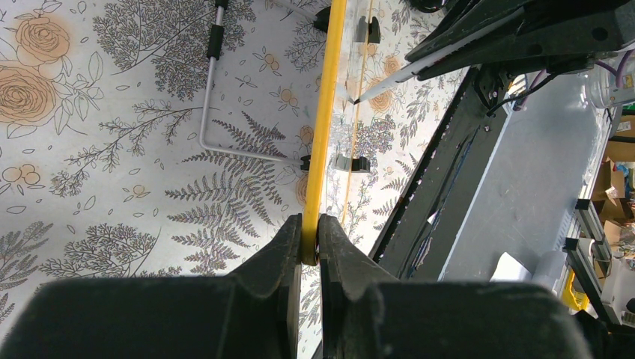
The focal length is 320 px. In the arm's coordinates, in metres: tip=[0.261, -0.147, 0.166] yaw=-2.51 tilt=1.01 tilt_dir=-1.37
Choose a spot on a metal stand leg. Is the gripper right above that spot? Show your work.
Metal stand leg: pixel (205, 112)
Spot straight below the gripper: (215, 204)
Error right in the picture ≈ -0.011 m
Error up in the picture ≈ 0.078 m
Picture right, in the arm's axes = (cos(yaw), sin(yaw)) = (cos(-2.51), sin(-2.51)) = (-0.807, -0.590)
Picture up, in the arm's axes = (-sin(yaw), cos(yaw)) = (0.590, -0.807)
Move = error right × picture right + error up × picture up = -0.011 × (-0.807, -0.590) + 0.078 × (0.590, -0.807) = (0.055, -0.056) m
Goal = tip + move = (0.261, -0.147) + (0.055, -0.056) = (0.316, -0.203) m
Length of the move = √(0.055² + (-0.056)²) = 0.078 m
Lined up (within 0.02 m)? 0.078 ≥ 0.02, so no
